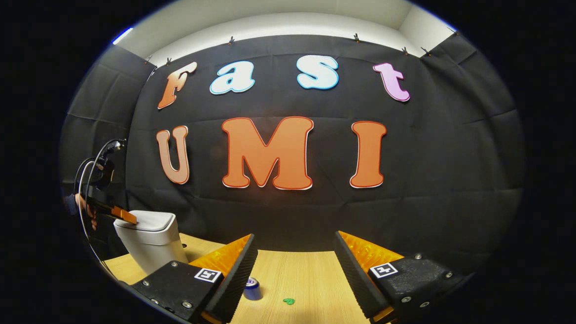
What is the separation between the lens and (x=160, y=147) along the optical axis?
630 mm

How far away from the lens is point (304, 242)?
24.38 inches

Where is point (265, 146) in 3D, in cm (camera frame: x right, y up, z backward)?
(-8.6, 6.5, -59.1)

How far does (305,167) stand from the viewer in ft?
1.925

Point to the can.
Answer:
(252,288)

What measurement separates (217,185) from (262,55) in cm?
76.6

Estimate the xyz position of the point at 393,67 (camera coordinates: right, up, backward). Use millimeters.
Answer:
(604, 620, -606)

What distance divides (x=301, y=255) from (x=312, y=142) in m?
0.566

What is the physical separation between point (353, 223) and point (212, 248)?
66.9cm

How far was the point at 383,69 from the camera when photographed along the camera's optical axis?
23.92 inches

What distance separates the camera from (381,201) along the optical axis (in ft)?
1.898

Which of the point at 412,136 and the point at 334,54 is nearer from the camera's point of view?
the point at 412,136

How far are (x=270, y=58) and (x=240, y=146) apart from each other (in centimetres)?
53.5

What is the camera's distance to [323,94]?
59.7cm

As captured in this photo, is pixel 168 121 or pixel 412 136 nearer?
pixel 412 136

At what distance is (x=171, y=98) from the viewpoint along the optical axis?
2.157 ft

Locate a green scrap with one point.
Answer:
(289, 302)

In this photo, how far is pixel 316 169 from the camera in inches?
23.14
